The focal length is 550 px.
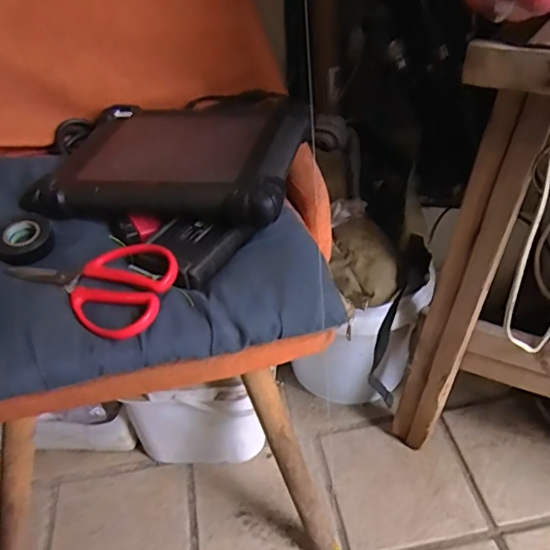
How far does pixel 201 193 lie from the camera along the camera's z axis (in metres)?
0.58

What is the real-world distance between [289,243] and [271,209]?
0.04 meters

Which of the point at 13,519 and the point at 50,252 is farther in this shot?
the point at 13,519

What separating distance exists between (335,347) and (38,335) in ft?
1.70

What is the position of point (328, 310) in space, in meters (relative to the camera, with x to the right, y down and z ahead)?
(0.052, 0.034, 0.531)

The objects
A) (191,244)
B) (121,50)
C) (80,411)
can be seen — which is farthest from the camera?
(80,411)

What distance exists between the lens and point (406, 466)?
2.835 feet

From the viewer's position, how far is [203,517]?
2.693 ft

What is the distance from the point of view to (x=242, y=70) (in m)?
0.73

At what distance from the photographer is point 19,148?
73.9 centimetres

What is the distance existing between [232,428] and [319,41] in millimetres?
690

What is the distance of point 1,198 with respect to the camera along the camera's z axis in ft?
2.15

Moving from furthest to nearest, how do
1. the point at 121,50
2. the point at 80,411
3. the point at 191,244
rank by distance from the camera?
the point at 80,411
the point at 121,50
the point at 191,244

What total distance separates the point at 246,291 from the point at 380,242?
308 mm

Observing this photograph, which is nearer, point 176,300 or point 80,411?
point 176,300

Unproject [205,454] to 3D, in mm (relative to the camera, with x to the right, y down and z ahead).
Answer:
(-109, 281, 856)

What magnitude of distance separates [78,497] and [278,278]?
556 mm

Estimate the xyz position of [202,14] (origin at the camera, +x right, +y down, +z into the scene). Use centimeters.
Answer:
(-9.9, -35.5, 74.8)

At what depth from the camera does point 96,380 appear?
50.5 cm

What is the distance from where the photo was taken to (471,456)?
865mm

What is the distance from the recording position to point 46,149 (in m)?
0.75

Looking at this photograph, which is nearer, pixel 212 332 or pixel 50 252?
pixel 212 332

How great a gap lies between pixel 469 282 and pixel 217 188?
34.5 centimetres
